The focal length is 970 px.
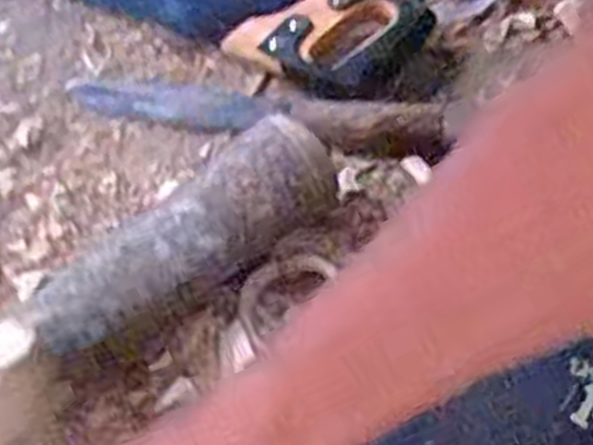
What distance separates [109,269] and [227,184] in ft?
0.321

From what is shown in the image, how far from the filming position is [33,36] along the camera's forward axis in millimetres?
871

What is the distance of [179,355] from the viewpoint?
26.10 inches

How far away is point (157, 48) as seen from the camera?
85.8 centimetres

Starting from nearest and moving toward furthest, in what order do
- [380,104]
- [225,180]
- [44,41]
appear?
[225,180] < [380,104] < [44,41]

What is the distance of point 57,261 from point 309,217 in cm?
18.7

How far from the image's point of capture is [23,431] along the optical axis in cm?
62.3

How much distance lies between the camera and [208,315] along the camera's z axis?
0.670 metres

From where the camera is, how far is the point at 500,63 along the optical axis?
80.0 cm

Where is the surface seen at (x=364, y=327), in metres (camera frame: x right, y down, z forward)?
(0.022, 0.034, 0.314)

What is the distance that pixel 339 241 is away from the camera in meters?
0.713

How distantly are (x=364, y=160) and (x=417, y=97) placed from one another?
0.068 metres

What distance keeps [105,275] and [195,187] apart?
0.282 feet

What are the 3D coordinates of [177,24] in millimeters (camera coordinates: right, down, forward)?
(-100, -167, 867)

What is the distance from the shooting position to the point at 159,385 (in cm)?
66.0

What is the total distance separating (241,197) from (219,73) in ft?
0.639

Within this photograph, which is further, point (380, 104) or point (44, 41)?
point (44, 41)

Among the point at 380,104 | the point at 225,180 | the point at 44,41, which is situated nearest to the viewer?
the point at 225,180

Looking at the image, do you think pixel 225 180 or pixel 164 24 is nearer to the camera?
pixel 225 180

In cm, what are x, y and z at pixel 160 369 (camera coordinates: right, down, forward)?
(-9.1, 10.0, 65.8)

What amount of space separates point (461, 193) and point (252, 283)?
14.11 inches

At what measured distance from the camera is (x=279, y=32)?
0.813 meters

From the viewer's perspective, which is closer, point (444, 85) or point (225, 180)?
point (225, 180)
